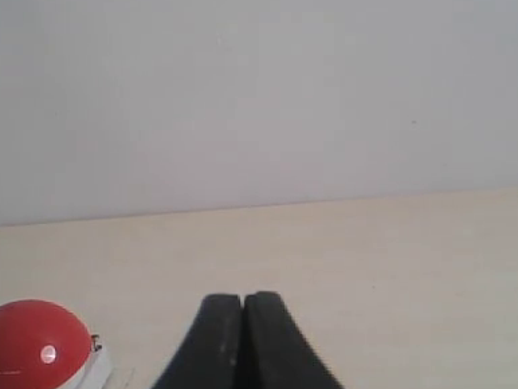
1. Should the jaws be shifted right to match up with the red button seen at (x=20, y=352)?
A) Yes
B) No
B) No
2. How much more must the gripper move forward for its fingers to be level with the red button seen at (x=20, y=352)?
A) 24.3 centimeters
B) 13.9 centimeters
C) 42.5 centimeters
A) 24.3 centimeters
